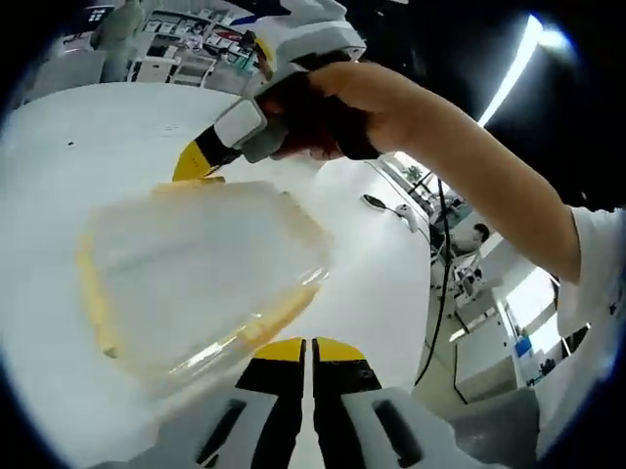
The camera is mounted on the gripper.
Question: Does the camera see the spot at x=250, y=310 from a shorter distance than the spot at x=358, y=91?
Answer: No

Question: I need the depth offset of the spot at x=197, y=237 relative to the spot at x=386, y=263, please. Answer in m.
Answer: -0.202 m, approximately.

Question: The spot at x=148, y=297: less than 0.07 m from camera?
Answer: No

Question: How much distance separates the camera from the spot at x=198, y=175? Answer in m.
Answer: I'd estimate 0.121 m.

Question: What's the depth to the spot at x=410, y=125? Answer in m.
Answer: It's 0.103 m away.

